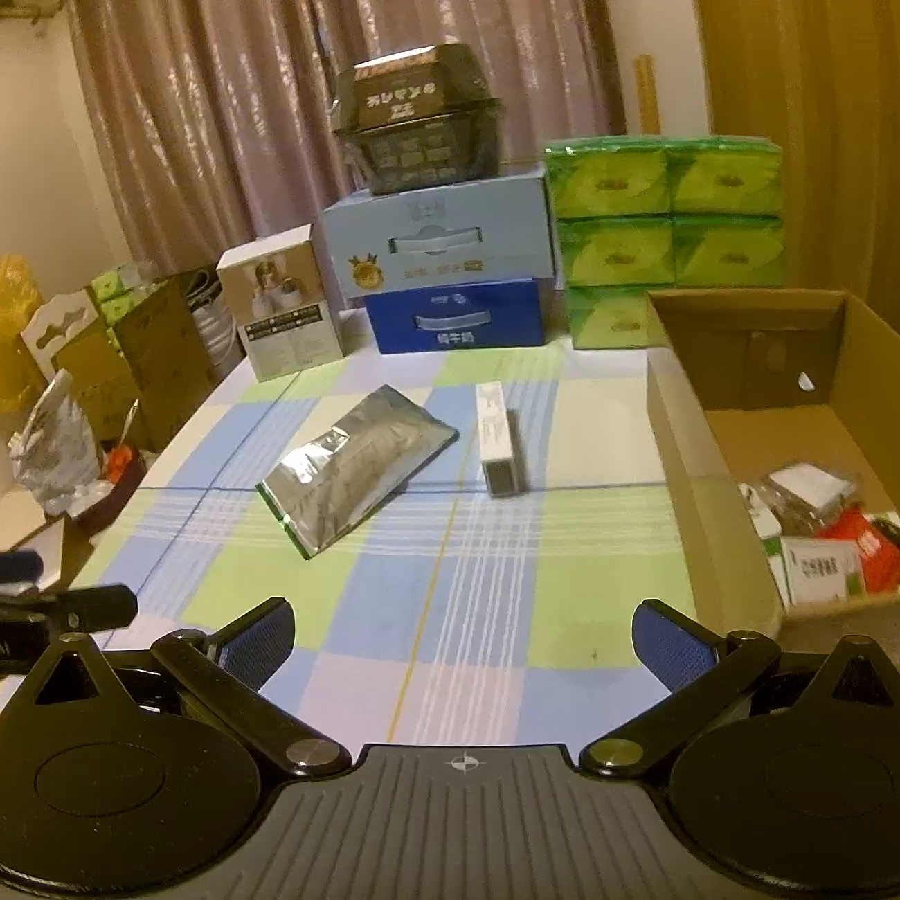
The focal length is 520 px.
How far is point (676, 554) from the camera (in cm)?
34.5
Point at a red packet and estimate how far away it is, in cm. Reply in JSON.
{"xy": [886, 563], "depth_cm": 23.9}
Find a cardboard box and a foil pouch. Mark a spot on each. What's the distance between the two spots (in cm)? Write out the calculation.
Cardboard box: at (486, 229), depth ≈ 53.1 cm
Foil pouch: at (320, 491), depth ≈ 42.1 cm
Gap in the image plane ≈ 32.2 cm
Depth gap = 53.1 − 42.1 = 11.0 cm
Distance = √(gap in the image plane² + depth gap²) = √(32.2² + 11.0²) = 34.0 cm
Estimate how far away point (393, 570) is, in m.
0.385
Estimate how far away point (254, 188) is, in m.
1.388
